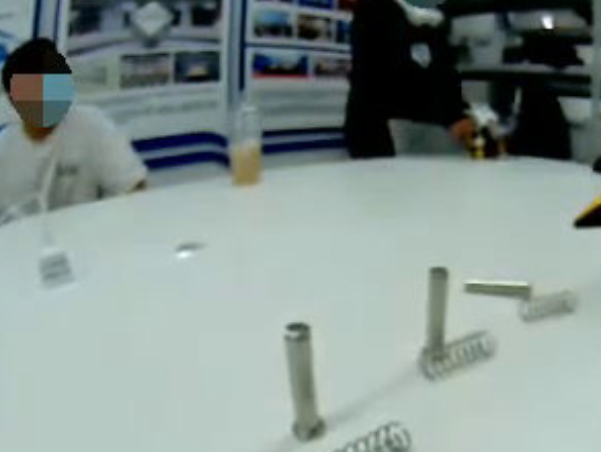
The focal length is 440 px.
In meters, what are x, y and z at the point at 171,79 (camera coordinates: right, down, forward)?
(-0.693, -0.754, 2.105)

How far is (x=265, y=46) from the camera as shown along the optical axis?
7.722ft

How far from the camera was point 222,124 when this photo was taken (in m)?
2.326

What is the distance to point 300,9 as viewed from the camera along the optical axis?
7.894 feet

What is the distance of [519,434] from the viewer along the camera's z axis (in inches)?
6.92

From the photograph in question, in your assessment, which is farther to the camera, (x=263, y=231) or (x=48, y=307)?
(x=263, y=231)

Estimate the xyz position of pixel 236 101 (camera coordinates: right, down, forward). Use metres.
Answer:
(-0.372, -0.683, 2.341)

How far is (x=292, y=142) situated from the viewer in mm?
2599

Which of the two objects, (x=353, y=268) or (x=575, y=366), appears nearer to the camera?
(x=575, y=366)

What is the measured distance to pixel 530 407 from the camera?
194 mm

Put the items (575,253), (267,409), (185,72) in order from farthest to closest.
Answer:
(185,72)
(575,253)
(267,409)

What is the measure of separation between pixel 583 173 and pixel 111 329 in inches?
53.03

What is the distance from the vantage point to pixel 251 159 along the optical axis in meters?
0.972

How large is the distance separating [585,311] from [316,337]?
0.715 feet

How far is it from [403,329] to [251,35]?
2.328 m

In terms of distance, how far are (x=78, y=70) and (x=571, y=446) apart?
7.365 ft

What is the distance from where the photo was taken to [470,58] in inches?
99.86

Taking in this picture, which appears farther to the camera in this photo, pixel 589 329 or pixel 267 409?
pixel 589 329

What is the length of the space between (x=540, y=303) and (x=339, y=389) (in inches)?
7.02

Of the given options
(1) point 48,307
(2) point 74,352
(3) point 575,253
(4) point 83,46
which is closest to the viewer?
(2) point 74,352

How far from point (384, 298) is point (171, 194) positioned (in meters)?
0.702

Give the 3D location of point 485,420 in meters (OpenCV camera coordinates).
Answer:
(0.091, 0.099, 0.191)

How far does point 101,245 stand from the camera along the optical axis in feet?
1.870
